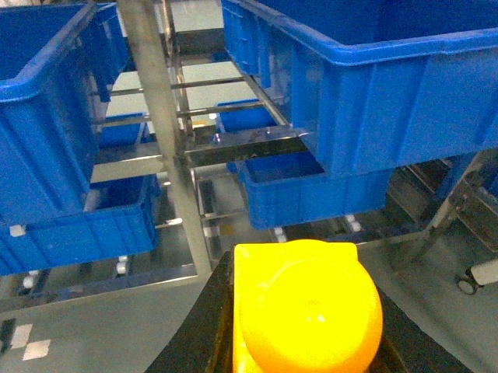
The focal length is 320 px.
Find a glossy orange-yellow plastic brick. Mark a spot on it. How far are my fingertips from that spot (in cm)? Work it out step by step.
Where the fingertips would meet: pixel (282, 265), depth ≈ 10.0 cm
Glossy orange-yellow plastic brick: pixel (307, 315), depth ≈ 6.2 cm
Ahead = object depth − fingertip depth = 6.2 − 10.0 = -3.8 cm
Right of the fingertips ≈ 0.2 cm
Down from the fingertips ≈ 0.1 cm
Total distance = √(ahead² + right² + down²) = √((-3.8)² + 0.2² + 0.1²) = 3.8 cm
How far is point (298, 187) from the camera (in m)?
0.83
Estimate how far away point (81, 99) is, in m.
0.45
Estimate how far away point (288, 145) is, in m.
0.53
